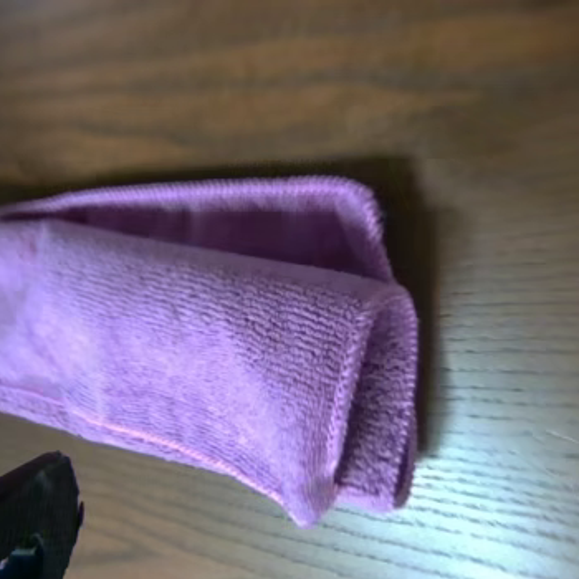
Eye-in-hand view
The sideways correction needed to align the end effector with the cloth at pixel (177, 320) is 2 in to the left.
The forward offset of the cloth from the gripper's fingertips along the approach axis is 3 in.
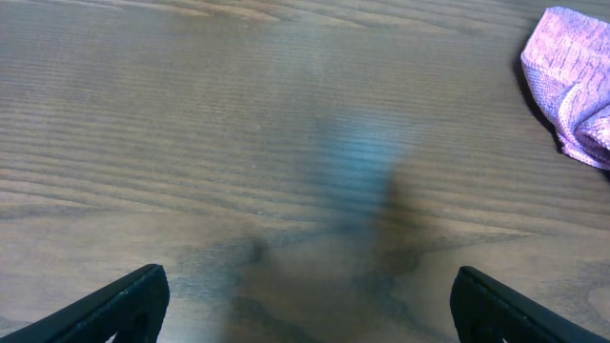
The sideways correction needed to align the end effector with the cloth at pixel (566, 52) is 8 in to the right.
The forward offset of the cloth from the gripper's fingertips along the approach axis is 8 in.
